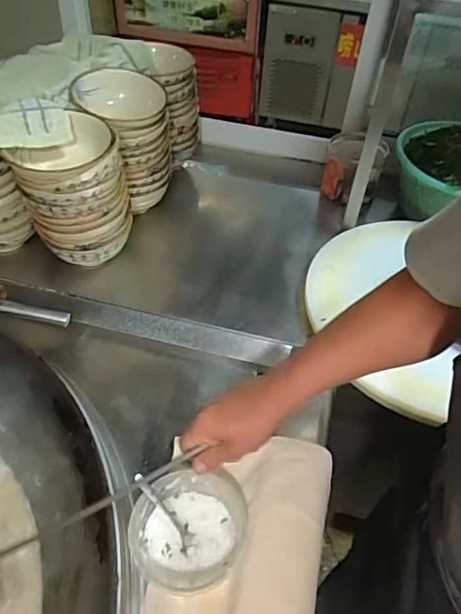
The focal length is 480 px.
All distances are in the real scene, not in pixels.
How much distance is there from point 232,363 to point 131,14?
2332mm

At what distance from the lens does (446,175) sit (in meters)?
0.932

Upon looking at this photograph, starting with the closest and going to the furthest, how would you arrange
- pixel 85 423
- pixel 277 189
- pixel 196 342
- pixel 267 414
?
pixel 267 414 < pixel 85 423 < pixel 196 342 < pixel 277 189

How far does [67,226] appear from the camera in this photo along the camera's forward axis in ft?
2.570

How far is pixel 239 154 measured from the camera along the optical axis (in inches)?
48.01

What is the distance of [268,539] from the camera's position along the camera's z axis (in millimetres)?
607

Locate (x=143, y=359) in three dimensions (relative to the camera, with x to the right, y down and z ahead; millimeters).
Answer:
(-148, 90, 825)

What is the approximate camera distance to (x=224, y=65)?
260.4 centimetres

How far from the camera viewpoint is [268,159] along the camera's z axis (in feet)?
4.001

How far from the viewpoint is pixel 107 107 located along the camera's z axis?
909 mm

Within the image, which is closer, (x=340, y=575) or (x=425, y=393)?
(x=425, y=393)

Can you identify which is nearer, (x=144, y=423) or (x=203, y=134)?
(x=144, y=423)

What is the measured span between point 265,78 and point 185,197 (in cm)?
152.1

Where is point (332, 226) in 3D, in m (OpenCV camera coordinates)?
(0.223, -0.174, 1.051)

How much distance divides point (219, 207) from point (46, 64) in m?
0.447

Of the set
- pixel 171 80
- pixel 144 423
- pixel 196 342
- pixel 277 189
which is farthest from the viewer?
pixel 277 189

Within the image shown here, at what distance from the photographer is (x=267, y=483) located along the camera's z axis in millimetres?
641

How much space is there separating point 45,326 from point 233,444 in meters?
0.466

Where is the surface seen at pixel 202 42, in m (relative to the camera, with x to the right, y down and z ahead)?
(-0.148, -1.379, 2.517)

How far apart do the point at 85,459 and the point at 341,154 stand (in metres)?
0.809

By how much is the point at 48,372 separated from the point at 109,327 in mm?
147

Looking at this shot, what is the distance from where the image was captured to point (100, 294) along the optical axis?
0.904m

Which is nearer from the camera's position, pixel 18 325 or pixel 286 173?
pixel 18 325
